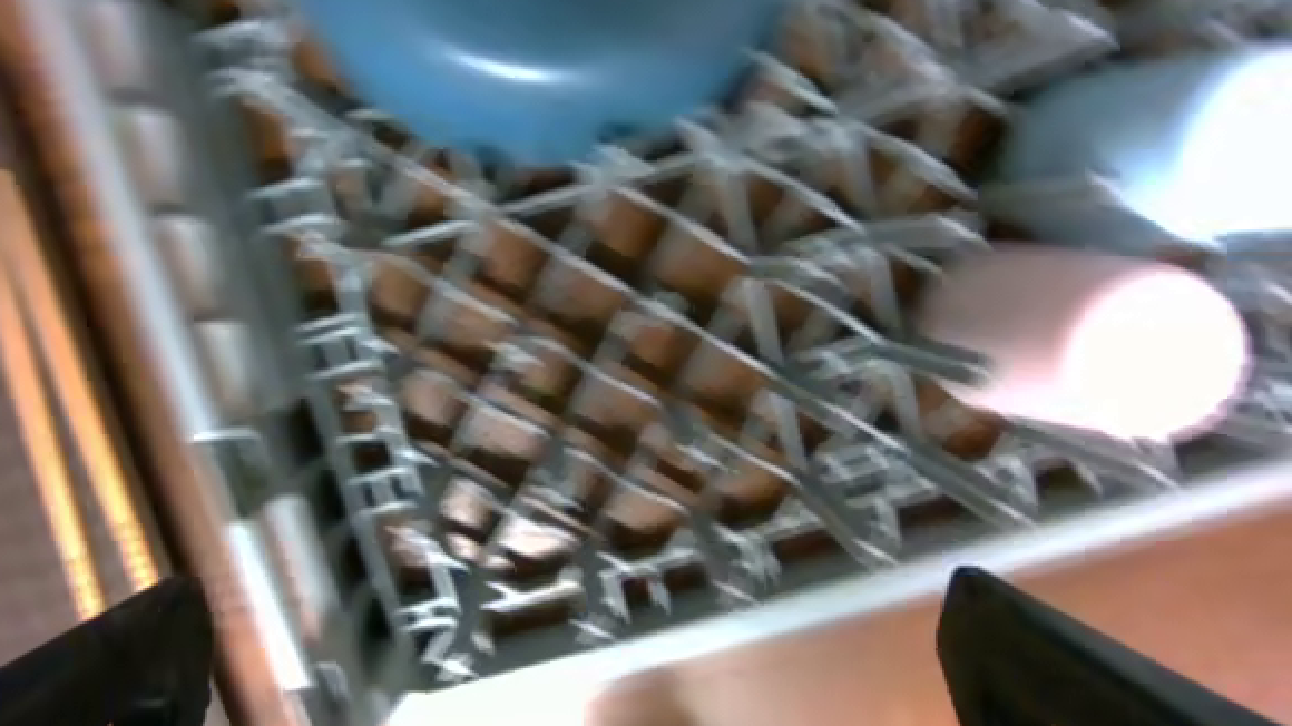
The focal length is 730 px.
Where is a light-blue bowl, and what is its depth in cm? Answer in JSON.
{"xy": [1188, 150], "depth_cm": 22.9}
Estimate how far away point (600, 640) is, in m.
0.34
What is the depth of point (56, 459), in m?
0.34
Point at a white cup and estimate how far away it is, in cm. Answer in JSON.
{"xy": [1099, 337], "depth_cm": 23.5}
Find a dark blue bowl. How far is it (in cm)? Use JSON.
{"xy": [520, 38], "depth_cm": 22.9}
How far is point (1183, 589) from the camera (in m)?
0.37
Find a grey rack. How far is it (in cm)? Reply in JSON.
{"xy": [607, 415], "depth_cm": 34.2}
